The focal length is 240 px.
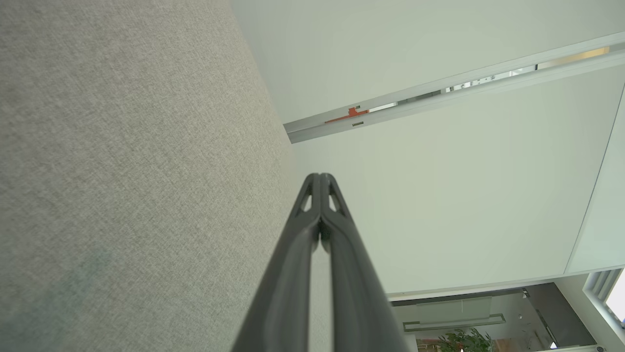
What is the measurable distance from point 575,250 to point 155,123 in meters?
1.403

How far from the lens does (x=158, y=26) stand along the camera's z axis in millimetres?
202

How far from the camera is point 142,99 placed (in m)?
0.172

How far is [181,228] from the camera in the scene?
0.598 feet

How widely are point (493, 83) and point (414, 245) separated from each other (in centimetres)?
67.1

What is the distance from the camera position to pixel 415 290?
1.162 metres

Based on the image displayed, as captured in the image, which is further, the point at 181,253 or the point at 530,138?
the point at 530,138

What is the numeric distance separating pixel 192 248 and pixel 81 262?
7.3 cm

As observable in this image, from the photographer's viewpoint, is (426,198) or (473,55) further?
(426,198)

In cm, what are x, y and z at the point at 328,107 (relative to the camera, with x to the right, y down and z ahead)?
(5.1, -18.7, 73.4)

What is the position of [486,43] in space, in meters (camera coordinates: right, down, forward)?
(0.439, -0.315, 0.582)

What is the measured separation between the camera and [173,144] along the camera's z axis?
0.190 m

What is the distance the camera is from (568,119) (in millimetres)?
647

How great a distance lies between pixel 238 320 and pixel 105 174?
6.66 inches

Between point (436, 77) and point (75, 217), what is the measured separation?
29.85 inches

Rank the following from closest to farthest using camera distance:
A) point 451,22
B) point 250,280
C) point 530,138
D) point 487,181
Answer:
point 250,280, point 451,22, point 530,138, point 487,181

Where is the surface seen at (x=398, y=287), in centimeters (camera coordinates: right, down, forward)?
(42.9, 59.1, 117.1)

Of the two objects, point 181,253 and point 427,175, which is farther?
point 427,175

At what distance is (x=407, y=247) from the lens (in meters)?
1.015

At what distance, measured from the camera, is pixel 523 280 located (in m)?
1.007

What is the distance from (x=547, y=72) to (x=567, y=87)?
86mm

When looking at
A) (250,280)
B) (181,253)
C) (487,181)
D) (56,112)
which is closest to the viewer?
(56,112)

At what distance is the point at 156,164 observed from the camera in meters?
0.173
